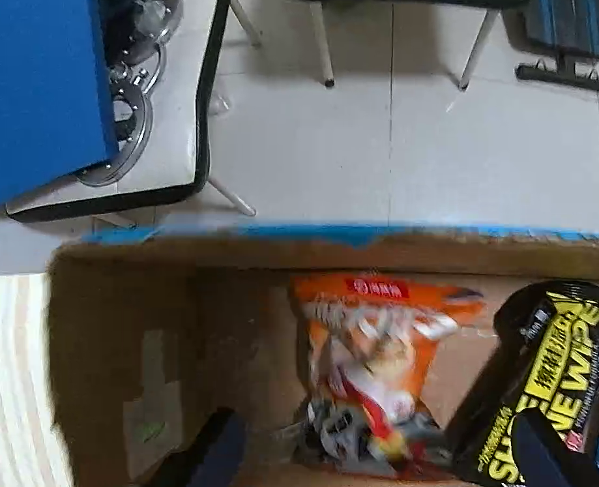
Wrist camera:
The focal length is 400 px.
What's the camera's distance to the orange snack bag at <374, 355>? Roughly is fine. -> 13 centimeters
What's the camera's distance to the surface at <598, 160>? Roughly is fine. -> 78 centimeters
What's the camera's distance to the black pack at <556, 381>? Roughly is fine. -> 14 centimeters
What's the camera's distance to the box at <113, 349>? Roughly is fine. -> 11 centimeters
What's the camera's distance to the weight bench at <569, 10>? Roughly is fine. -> 72 centimeters
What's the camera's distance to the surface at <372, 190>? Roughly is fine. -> 85 centimeters
